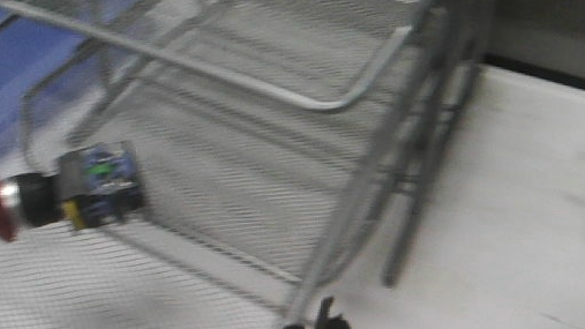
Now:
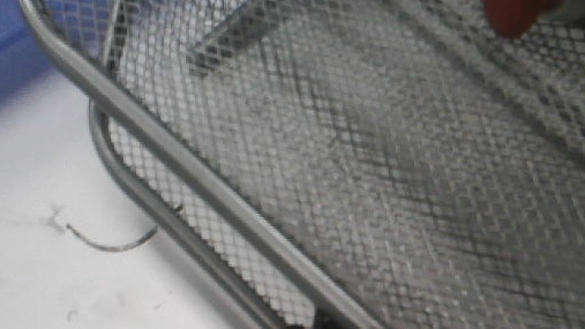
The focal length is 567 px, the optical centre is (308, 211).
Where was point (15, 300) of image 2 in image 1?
[0, 256]
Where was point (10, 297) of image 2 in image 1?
out of view
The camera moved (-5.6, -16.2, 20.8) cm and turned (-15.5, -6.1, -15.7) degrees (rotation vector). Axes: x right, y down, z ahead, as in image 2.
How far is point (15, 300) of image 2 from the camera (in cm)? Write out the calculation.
Same point in image 1: (0, 256)
Lens distortion: small
Corrected for the turn = (0, 256) rotated by (15.5, 6.1, 15.7) degrees = (85, 28)
Shift in y = 28 - 300 = -272 px
Pixels from centre = 28 - 211 = -183 px
Depth = (focal length * move down - pixels from centre * move ahead) / shift = (567 * (-16.2) - (-183) * 20.8) / (-272) = (-9185.4 - (-3806.4)) / (-272) = -5379 / (-272) = 19.8 cm
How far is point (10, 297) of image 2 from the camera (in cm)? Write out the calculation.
Same point in image 1: out of view, so can't triangulate
Depth by eye ≈ 19.9 cm
